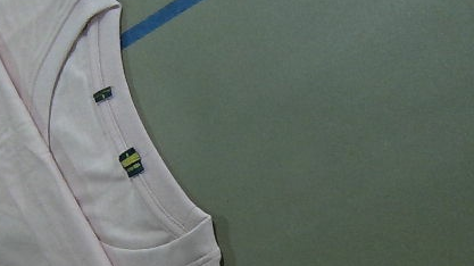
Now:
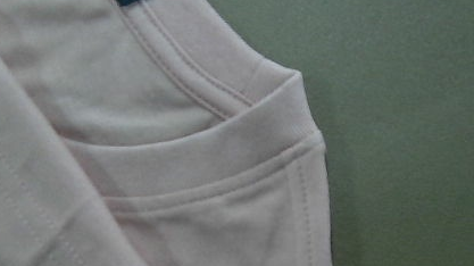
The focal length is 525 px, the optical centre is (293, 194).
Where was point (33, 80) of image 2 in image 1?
[90, 211]
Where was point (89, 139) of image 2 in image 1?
[113, 243]
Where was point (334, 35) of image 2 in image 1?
[231, 194]
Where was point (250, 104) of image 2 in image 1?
[186, 231]
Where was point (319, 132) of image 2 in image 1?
[218, 248]
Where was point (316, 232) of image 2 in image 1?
out of view
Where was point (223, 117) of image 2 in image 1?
[174, 237]
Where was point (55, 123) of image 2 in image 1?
[98, 235]
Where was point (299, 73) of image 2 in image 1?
[209, 216]
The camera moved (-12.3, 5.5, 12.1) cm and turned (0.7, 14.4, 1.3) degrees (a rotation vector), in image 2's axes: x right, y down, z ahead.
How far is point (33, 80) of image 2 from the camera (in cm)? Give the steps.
Match in image 1: (90, 211)
Lens distortion: small
Without the rotation = (90, 211) rotated by (-0.7, -14.4, -1.3) degrees = (-82, 227)
Parallax in y = 227 - 80 = 147 px
Pixels from centre = 227 - 194 = 33 px
Depth = (focal length * move down - pixels from centre * move ahead) / parallax = (525 * 5.5 - 33 * 12.1) / 147 = (2887.5 - 399.3) / 147 = 2488.2 / 147 = 16.9 cm
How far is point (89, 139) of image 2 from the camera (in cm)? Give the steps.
Match in image 1: (113, 243)
Lens distortion: small
Without the rotation = (113, 243) rotated by (-0.7, -14.4, -1.3) degrees = (-51, 263)
Parallax in x = -51 - 89 = -140 px
Pixels from centre = -51 - 293 = -344 px
Depth = (focal length * move right - pixels from centre * move ahead) / parallax = (525 * (-12.3) - (-344) * 12.1) / (-140) = (-6457.5 - (-4162.4)) / (-140) = -2295.1 / (-140) = 16.4 cm
